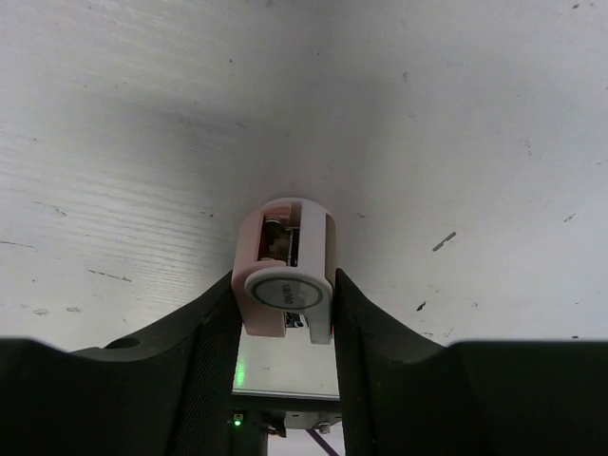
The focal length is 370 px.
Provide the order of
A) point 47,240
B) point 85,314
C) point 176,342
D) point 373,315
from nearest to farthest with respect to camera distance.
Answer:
point 176,342, point 373,315, point 47,240, point 85,314

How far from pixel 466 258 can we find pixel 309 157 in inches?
3.35

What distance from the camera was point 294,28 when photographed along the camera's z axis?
0.253 feet

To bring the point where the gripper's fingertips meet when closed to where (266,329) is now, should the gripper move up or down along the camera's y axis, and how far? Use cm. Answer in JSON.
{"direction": "down", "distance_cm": 1.8}

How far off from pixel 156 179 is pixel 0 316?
13.1 cm

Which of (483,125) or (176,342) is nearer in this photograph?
(176,342)

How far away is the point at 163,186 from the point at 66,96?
0.111ft

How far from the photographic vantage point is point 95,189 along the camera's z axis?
0.364ft

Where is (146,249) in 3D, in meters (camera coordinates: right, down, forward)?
(-0.058, 0.006, 0.136)

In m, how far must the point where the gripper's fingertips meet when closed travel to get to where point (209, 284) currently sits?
0.036

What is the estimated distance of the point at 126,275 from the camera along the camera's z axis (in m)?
0.150

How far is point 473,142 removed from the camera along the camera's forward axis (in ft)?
0.337

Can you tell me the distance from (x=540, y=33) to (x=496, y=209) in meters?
0.060

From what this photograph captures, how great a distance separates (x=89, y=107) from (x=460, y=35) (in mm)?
87

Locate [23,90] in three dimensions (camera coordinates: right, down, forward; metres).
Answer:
(-0.065, -0.033, 0.085)

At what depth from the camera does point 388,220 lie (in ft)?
0.423

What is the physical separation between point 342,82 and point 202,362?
7.2 cm

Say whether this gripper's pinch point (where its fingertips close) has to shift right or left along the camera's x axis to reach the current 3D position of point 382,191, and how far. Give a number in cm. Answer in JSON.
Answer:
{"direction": "right", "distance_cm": 3.1}

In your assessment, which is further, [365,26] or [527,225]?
[527,225]

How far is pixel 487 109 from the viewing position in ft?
0.311

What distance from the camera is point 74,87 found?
85mm

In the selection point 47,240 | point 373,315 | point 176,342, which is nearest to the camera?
point 176,342

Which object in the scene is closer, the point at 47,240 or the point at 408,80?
the point at 408,80

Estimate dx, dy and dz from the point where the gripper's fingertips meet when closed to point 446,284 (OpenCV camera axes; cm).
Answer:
(7.0, 0.6, 1.7)

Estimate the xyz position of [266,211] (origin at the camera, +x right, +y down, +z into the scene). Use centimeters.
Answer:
(-1.1, -0.7, 11.3)

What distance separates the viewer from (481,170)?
112 mm

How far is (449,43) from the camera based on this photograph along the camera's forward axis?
8.1 centimetres
